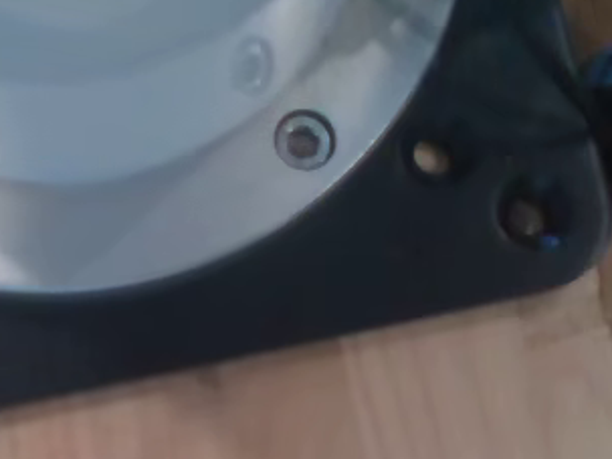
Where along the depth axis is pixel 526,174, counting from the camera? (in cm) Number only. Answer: 19.1
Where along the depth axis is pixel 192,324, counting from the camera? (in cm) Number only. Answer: 16.9
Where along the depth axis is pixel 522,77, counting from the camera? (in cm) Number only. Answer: 19.3
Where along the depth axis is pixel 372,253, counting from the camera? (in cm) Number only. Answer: 18.5
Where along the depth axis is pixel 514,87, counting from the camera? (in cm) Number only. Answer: 19.3
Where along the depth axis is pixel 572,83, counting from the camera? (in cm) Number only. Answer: 19.1
